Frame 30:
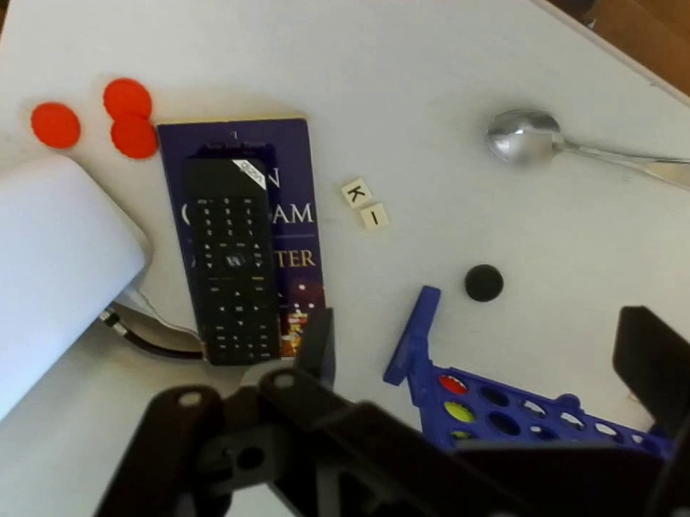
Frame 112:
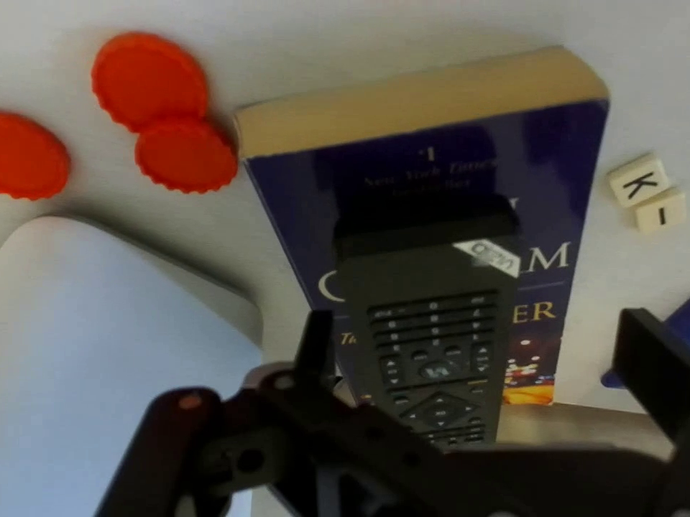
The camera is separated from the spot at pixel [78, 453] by 15 cm.
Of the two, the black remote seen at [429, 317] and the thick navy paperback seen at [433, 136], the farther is the black remote.
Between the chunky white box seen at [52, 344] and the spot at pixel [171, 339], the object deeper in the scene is the spot at pixel [171, 339].
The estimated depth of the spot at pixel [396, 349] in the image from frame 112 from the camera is 19 cm.
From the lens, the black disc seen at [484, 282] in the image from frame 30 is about 43 cm away.
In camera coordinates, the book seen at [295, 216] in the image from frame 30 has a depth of 39 cm.
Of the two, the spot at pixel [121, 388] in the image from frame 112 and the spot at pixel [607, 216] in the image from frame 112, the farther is the spot at pixel [607, 216] in the image from frame 112.
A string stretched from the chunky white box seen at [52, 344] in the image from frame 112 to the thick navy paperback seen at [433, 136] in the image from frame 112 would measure 13 cm.
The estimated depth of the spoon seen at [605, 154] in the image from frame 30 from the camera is 39 cm.
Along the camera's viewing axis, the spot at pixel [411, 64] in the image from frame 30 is 37 cm out.
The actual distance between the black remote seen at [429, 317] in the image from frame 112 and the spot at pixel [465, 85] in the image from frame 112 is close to 7 cm.
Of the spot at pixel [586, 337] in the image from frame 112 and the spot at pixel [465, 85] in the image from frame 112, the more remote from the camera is the spot at pixel [586, 337] in the image from frame 112.
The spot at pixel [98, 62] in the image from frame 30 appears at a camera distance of 38 cm.
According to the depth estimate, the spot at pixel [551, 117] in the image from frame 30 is 37 cm from the camera.
